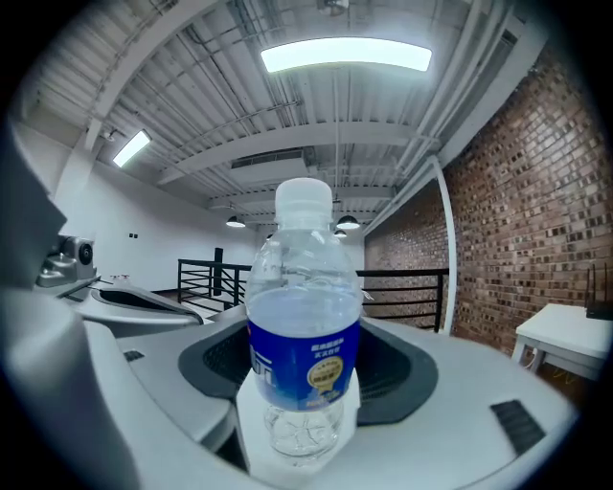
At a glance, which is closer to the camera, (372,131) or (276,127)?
(372,131)

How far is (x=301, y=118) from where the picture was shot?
1496 mm

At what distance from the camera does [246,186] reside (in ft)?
10.365

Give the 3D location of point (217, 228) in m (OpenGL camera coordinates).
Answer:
(-2.720, 0.515, -4.083)

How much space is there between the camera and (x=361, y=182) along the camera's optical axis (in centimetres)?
290.0

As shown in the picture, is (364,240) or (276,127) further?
(364,240)

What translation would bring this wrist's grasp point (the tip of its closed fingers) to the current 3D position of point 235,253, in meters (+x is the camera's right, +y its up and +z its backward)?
(-2.507, -0.246, -4.761)

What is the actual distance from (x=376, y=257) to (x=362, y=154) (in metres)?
2.998

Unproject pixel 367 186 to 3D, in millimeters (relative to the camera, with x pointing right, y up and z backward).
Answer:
(1406, 1338, -3017)

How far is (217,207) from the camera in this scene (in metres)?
3.666

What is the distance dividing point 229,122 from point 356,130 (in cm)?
164.5

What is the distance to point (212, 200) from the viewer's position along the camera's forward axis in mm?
3700

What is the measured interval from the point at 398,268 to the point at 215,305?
411.6 centimetres

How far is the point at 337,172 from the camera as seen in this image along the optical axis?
2.078m

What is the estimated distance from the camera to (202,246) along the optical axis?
3.546 metres

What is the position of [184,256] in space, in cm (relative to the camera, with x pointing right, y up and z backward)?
(-302.9, -28.1, -299.7)

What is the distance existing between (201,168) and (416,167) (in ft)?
11.622

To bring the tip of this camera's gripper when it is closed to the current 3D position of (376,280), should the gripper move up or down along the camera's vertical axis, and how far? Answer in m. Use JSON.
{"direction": "down", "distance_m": 0.978}

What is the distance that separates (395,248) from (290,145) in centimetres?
289.3

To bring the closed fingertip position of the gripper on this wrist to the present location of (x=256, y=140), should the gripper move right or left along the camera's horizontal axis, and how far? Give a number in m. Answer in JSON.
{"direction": "left", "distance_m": 0.679}

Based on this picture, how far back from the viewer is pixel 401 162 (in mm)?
1659

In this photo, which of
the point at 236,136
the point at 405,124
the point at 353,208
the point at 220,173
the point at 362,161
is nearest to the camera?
the point at 405,124

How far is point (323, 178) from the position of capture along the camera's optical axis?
2.865 m

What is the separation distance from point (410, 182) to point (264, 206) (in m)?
3.785

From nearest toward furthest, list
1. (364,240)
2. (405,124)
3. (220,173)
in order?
(405,124), (220,173), (364,240)

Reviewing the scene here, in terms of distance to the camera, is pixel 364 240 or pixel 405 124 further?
pixel 364 240

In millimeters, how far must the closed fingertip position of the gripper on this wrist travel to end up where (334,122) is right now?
2160
